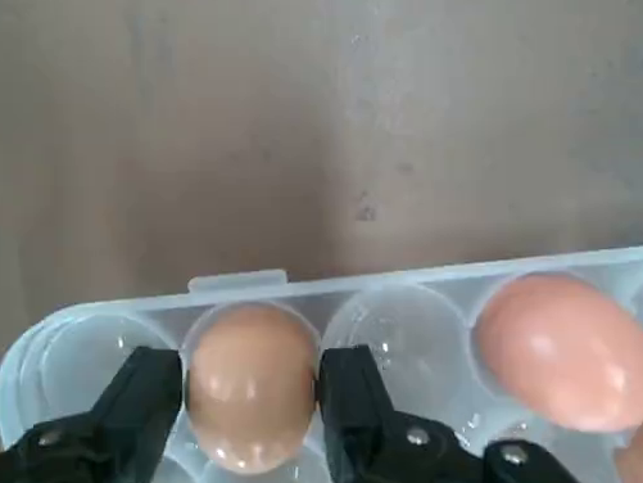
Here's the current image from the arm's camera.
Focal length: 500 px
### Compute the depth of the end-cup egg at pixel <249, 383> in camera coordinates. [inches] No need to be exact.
around 5 inches

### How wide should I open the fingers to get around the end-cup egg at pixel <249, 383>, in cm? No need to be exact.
around 3 centimetres

